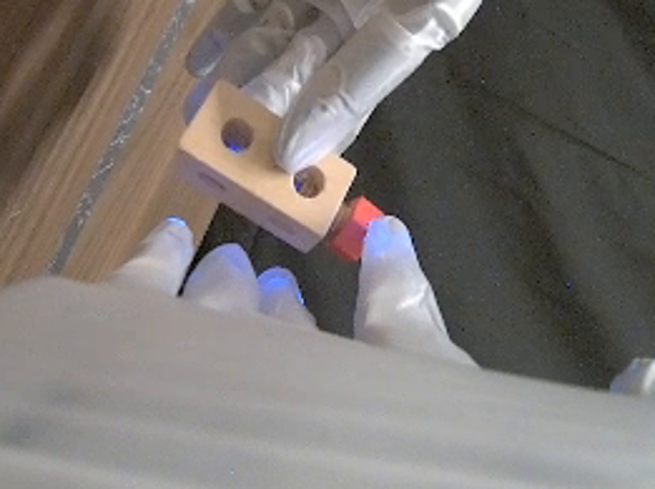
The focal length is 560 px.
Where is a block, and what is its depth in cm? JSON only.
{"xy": [269, 164], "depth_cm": 20.8}
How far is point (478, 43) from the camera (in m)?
0.693
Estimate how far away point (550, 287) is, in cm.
64.7
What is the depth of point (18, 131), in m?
0.282
